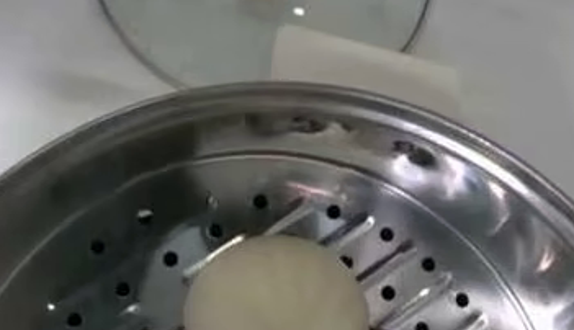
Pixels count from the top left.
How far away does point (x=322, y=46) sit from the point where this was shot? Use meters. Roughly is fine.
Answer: 0.43 m
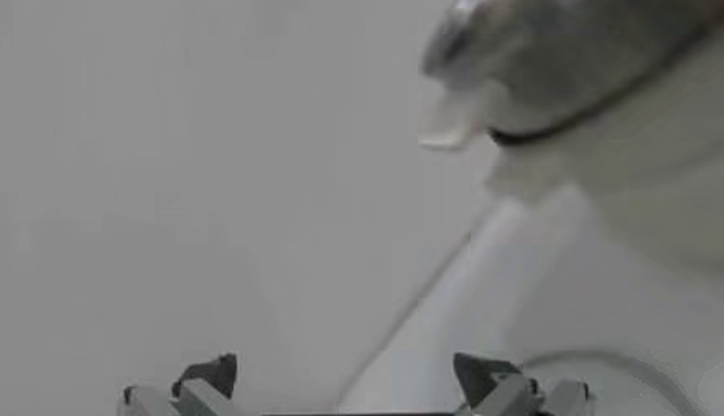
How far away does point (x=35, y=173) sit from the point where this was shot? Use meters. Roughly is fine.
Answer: 0.63 m
